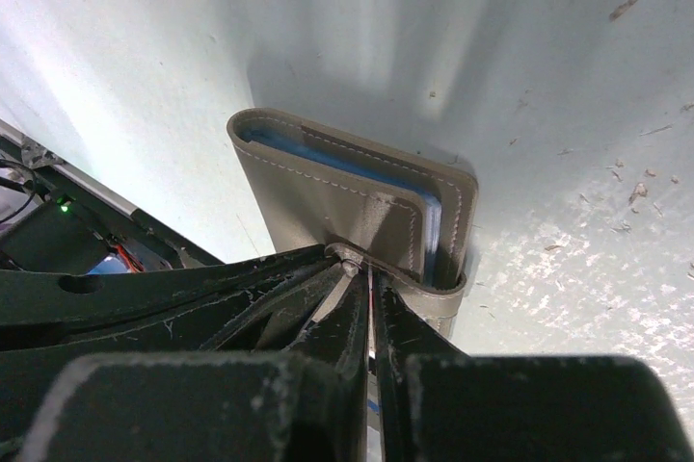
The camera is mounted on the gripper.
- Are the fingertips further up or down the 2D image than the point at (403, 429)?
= up
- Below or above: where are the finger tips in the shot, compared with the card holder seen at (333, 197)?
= below
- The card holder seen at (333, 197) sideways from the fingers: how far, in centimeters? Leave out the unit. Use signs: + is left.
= 1.2
